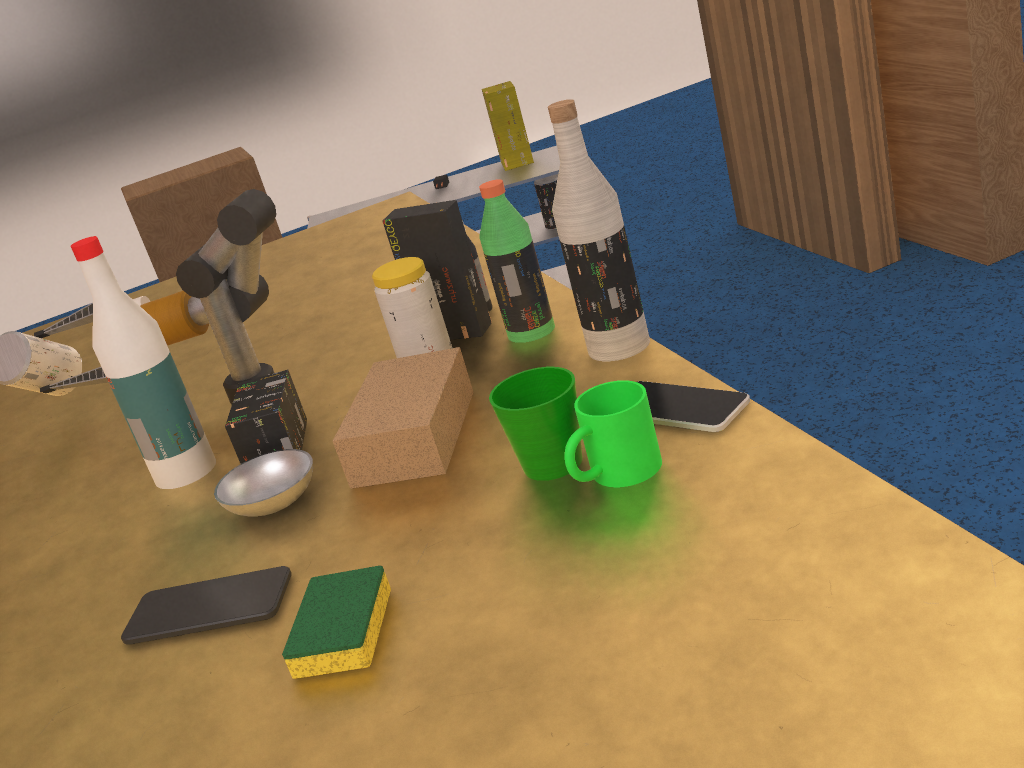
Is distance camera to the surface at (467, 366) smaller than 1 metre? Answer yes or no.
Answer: no
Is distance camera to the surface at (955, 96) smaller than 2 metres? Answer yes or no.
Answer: no
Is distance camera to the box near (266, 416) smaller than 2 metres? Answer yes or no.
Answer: yes
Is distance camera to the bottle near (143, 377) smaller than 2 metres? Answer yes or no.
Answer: yes
